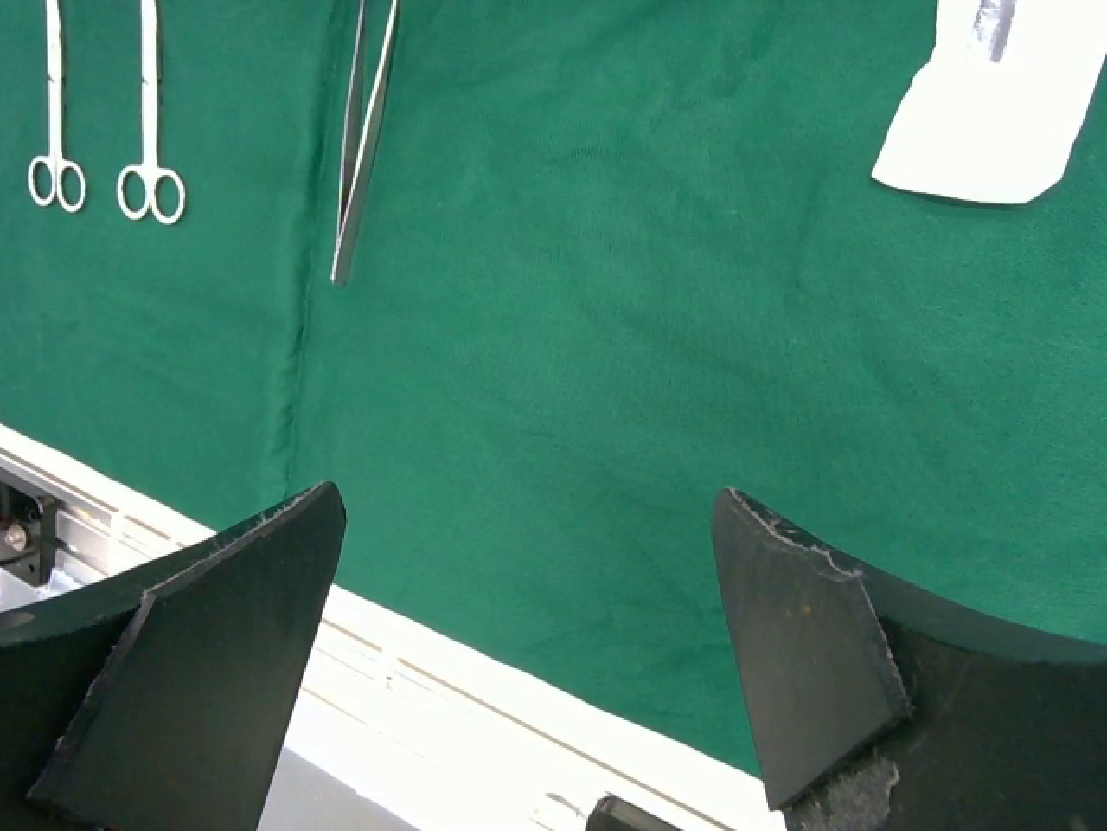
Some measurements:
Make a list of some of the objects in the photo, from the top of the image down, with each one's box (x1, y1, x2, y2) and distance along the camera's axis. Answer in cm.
1. silver surgical scissors: [118, 0, 185, 225], 37.0 cm
2. silver surgical scissors: [28, 0, 86, 213], 40.1 cm
3. metal tweezers: [330, 0, 400, 287], 31.0 cm
4. white paper packet: [872, 0, 1107, 204], 20.9 cm

